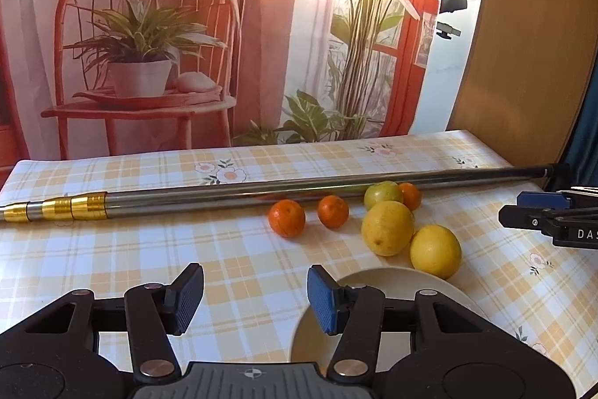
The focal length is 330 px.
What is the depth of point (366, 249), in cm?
33.4
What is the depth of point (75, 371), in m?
0.054
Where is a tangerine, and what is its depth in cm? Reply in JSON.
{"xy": [287, 216], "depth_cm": 32.8}
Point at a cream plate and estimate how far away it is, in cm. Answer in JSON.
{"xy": [312, 345], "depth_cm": 22.8}
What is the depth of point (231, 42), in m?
0.653
